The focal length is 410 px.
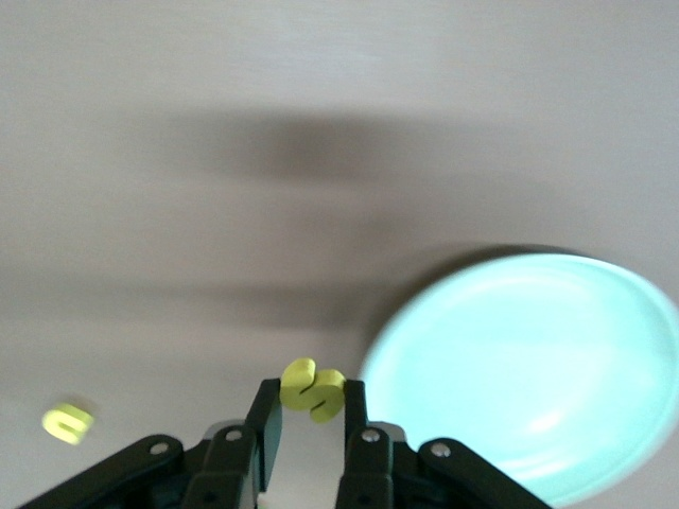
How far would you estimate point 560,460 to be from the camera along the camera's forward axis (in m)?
0.284

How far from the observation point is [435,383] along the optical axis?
0.889 ft

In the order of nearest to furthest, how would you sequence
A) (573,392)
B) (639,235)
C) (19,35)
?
(19,35), (639,235), (573,392)

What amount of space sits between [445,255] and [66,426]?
0.285 m

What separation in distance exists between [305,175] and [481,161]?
9.6 cm

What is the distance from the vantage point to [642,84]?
8.22 inches

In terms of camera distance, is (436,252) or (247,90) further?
(436,252)

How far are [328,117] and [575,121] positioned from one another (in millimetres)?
131

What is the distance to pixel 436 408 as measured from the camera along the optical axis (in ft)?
0.915

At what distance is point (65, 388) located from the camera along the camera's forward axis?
0.278m

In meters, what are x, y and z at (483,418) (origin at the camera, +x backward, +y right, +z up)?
(-0.282, 0.098, -0.112)

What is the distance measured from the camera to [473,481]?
96mm

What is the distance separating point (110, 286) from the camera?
9.86 inches

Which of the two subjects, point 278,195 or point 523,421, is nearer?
point 278,195

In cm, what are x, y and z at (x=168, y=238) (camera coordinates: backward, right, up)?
(-23.9, -10.2, 1.1)

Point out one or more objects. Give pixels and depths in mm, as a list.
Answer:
- green plate (519,370): 268 mm

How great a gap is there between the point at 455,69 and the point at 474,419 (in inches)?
8.82

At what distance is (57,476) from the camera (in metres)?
0.308
